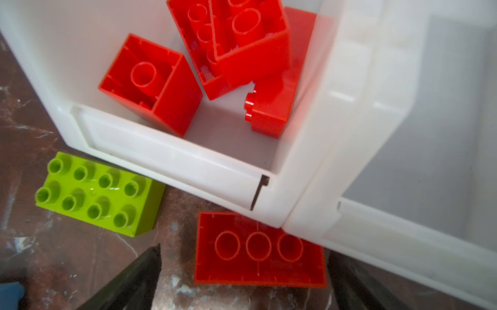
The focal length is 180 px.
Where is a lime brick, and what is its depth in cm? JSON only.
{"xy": [99, 193], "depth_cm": 10.1}
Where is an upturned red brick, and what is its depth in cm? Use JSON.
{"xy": [259, 249], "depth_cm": 9.1}
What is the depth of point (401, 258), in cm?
7.3
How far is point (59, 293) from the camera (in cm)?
11.1
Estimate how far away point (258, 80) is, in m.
0.094
